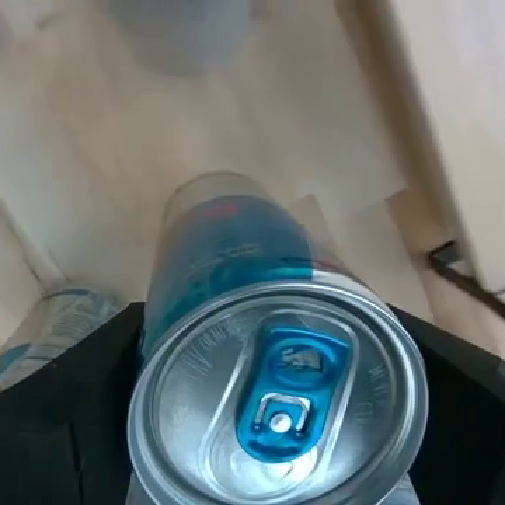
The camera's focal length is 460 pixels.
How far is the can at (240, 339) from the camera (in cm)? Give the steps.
Physical size ≈ 4.4 cm
Edge pixels: (142, 339), (411, 339)
Apparent size = 411 − 142 = 269 px
Depth = focal length × physical size ÷ apparent size = 460 × 4.4 ÷ 269 = 7.5 cm
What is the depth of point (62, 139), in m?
0.209
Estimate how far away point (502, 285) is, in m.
0.199
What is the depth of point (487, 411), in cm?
6.7
